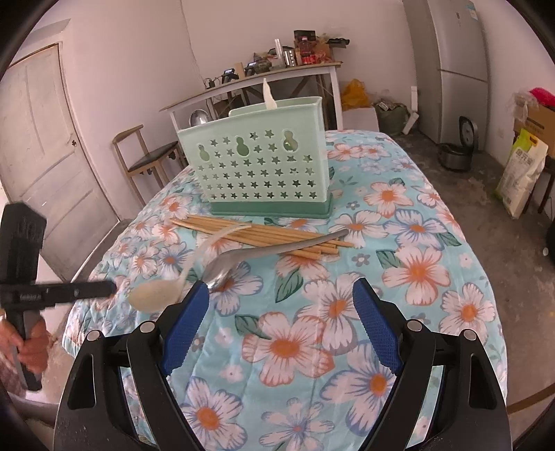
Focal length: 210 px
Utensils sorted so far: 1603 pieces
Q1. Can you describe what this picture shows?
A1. A robot gripper reaches over a table with a green holder, some wooden sticks and several utensils on it, in a room with a chair and another table behind.

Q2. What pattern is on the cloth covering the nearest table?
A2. It has large flowers with leaves on a pale blue background.

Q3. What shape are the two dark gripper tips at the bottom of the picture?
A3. They are rounded at the ends, like thick fingertips.

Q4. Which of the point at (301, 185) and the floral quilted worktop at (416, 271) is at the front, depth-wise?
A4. floral quilted worktop at (416, 271)

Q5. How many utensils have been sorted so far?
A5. 1603 pieces

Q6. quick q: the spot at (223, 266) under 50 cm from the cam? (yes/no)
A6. Yes.

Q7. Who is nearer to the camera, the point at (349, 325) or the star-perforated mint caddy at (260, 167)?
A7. point at (349, 325)

